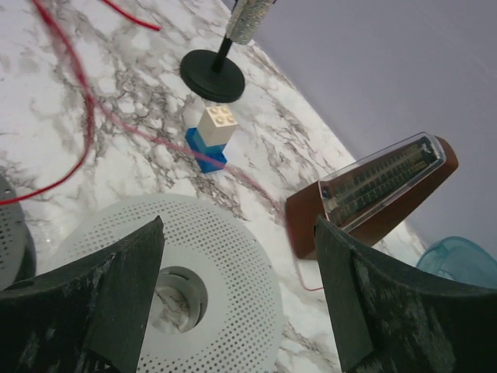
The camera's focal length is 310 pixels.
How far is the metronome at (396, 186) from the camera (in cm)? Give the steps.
Physical size ≈ 20.8 cm
Edge pixels: (291, 240), (455, 157)
Size in the image = sqrt((455 - 291)^2 + (240 - 157)^2) = 184 px
Distance from the camera = focal length * physical size / size in the image = 310 * 20.8 / 184 = 35.0 cm
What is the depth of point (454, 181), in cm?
47.7
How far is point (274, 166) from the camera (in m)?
0.478
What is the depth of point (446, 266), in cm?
47.8
